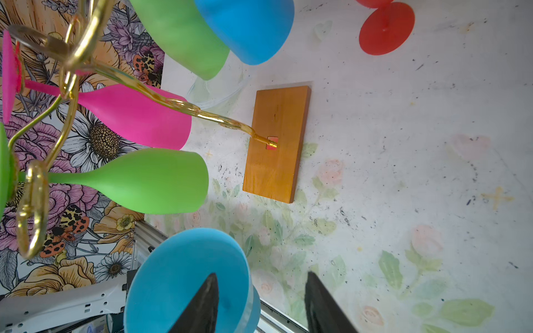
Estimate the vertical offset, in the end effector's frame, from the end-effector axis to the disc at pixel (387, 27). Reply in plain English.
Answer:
Estimate: 153 mm up.
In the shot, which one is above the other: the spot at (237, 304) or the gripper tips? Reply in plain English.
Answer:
In the shot, the gripper tips are above the spot at (237, 304).
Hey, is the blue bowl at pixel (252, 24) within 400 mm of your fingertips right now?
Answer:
yes
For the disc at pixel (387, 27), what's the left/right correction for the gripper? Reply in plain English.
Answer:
It comes to 205 mm right.
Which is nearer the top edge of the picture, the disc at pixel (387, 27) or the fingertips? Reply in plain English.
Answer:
The disc at pixel (387, 27) is closer to the top edge than the fingertips.
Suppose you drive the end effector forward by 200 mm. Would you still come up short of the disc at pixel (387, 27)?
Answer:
yes
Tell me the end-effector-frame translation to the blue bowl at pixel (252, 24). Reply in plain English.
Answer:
Move the gripper 5 mm left, 127 mm up and 152 mm forward.
